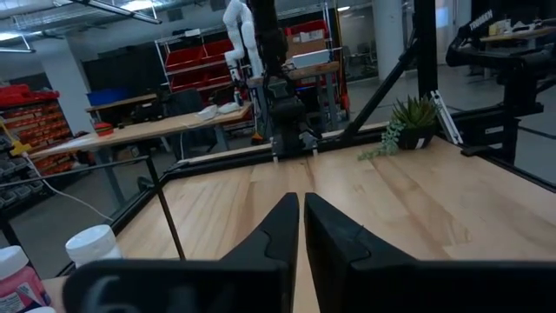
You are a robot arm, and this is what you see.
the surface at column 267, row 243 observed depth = 6.7 cm
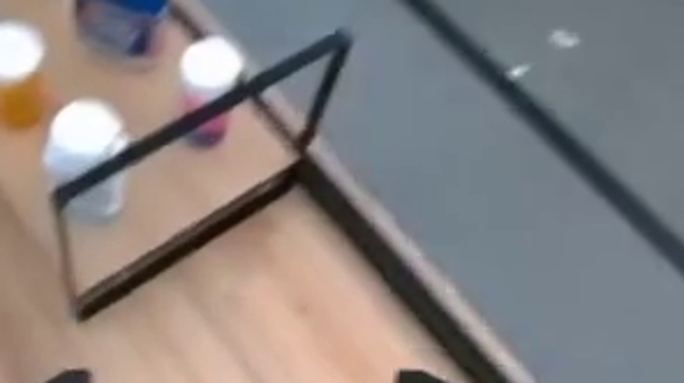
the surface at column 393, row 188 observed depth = 170.8 cm
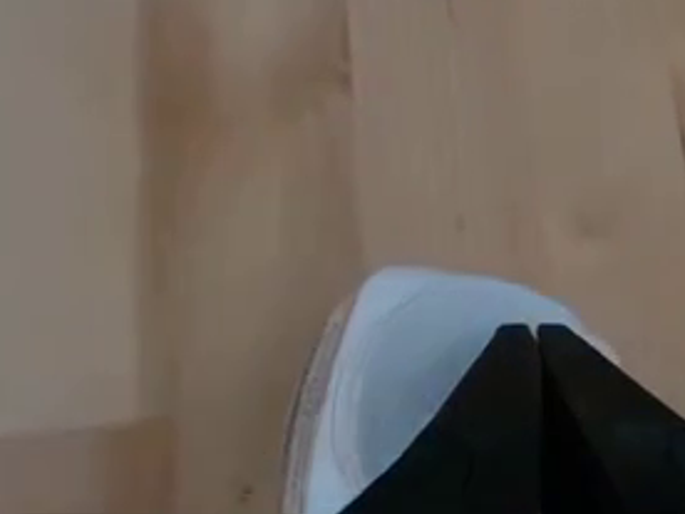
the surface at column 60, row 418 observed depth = 18.3 cm
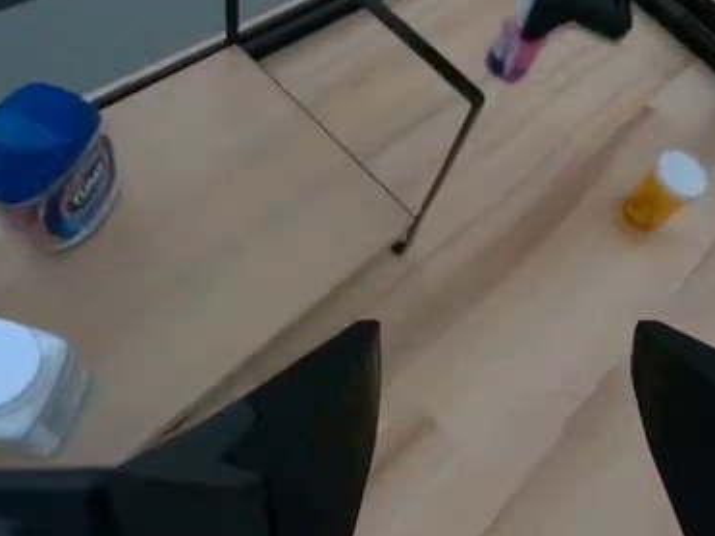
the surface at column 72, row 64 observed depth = 154.7 cm
